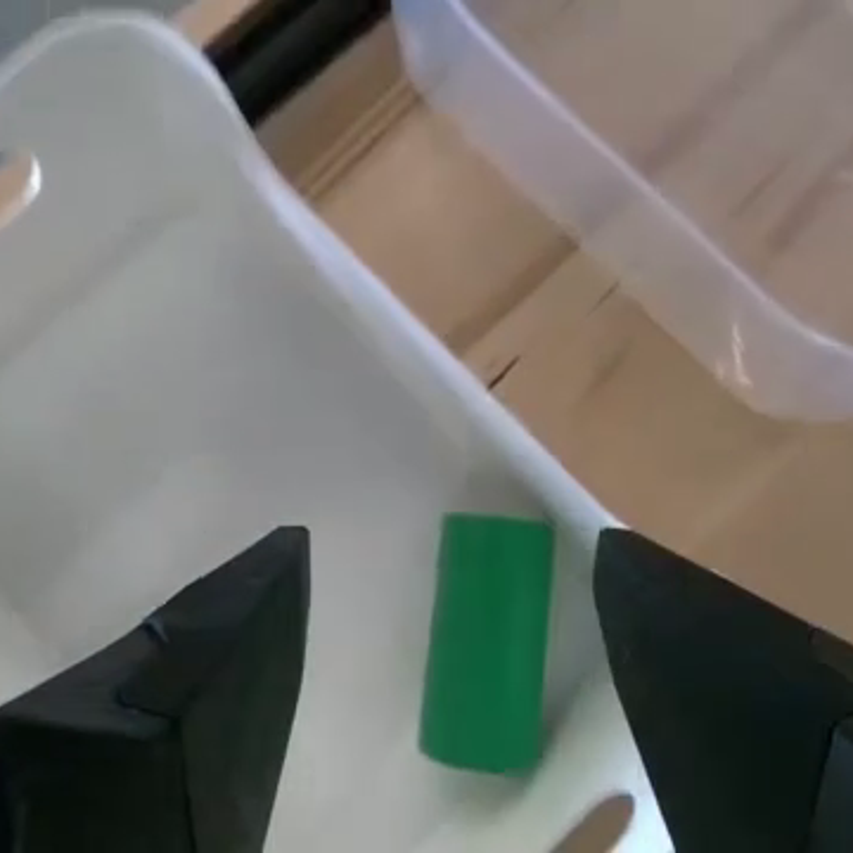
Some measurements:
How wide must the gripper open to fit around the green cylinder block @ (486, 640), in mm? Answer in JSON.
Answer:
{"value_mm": 30}
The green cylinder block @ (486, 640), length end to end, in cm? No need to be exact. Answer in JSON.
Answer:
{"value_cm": 6}
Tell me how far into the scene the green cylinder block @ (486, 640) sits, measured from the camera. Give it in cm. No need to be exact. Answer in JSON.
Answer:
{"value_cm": 20}
